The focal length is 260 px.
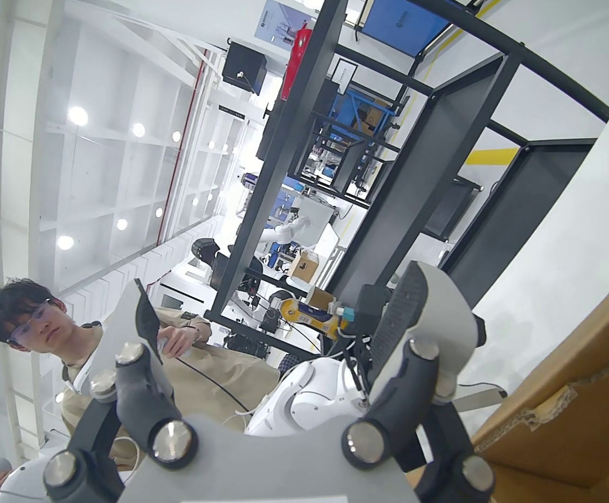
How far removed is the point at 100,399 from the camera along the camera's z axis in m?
0.069

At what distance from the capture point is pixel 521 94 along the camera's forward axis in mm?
1520

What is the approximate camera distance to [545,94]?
1338 millimetres

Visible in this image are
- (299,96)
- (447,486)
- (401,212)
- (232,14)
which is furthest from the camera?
(232,14)

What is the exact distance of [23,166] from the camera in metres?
2.440

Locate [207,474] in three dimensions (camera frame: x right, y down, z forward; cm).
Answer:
(-2.0, 4.6, 5.0)

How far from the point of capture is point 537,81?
143.1 centimetres

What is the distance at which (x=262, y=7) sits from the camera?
9.624 ft

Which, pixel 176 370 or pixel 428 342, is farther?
pixel 176 370

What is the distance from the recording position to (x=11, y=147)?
234.5 cm

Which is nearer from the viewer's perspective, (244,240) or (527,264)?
(527,264)

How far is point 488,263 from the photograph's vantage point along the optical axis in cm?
79.5

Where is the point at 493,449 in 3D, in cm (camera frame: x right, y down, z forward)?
(14.1, 14.7, 19.0)

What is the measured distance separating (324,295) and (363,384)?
507 millimetres

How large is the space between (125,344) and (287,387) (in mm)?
368

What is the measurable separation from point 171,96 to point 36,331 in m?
4.774

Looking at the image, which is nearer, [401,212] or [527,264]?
[527,264]

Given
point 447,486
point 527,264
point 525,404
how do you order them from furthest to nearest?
point 527,264 → point 525,404 → point 447,486

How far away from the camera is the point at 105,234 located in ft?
13.154

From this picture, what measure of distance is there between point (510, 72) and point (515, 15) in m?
2.327

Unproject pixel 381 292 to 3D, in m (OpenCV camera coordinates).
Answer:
(0.095, 0.055, 0.335)

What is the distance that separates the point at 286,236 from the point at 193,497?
5.104ft

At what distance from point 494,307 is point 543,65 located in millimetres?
449
